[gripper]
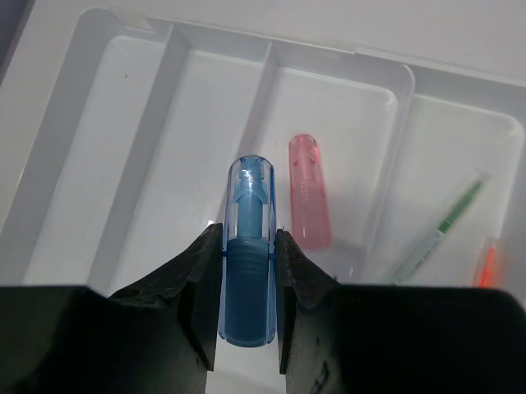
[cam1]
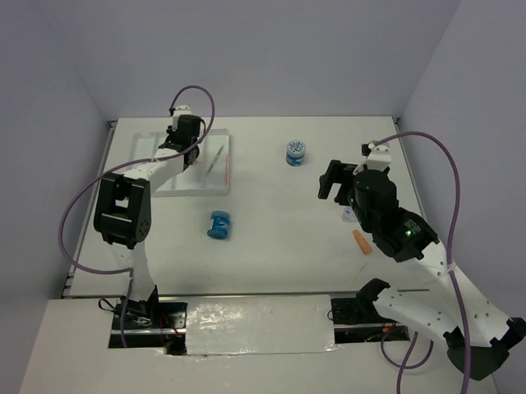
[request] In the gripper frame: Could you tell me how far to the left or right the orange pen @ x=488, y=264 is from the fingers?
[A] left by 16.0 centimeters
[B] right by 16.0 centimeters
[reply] B
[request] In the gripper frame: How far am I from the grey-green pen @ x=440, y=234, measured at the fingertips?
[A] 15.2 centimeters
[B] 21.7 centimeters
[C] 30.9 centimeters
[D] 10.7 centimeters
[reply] A
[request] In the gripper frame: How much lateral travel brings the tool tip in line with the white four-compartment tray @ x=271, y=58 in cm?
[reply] right by 1.1 centimeters
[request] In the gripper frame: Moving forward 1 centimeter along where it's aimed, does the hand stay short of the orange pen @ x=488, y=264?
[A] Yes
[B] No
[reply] A
